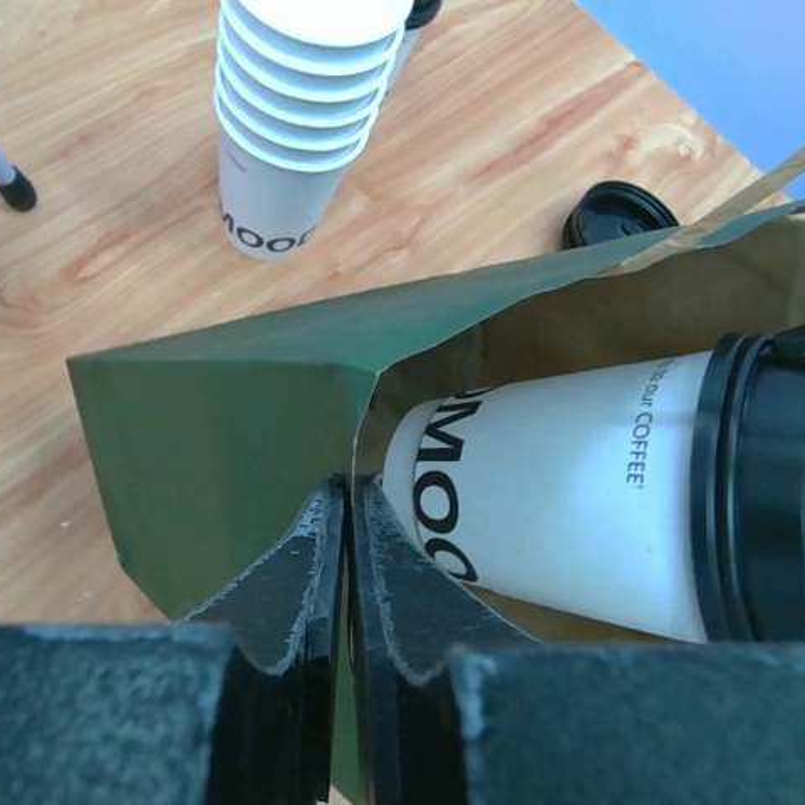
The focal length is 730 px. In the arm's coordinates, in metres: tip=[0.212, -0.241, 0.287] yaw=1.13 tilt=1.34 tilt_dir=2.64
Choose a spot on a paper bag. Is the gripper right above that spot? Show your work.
Paper bag: pixel (230, 410)
Spot straight below the gripper: (234, 653)
Gap right in the picture ≈ -0.024 m
Gap up in the picture ≈ 0.028 m
Picture right, in the arm's axes = (cos(yaw), sin(yaw)) = (cos(1.13), sin(1.13)) = (0.427, 0.904)
Picture up, in the arm's axes = (-sin(yaw), cos(yaw)) = (-0.904, 0.427)
Move = gap right × picture right + gap up × picture up = -0.024 × (0.427, 0.904) + 0.028 × (-0.904, 0.427) = (-0.036, -0.010) m
Goal = tip + move = (0.212, -0.241) + (-0.036, -0.010) = (0.176, -0.251) m
Distance to move = √((-0.036)² + (-0.010)²) = 0.037 m
Lined up (within 0.02 m)? 0.037 ≥ 0.02, so no
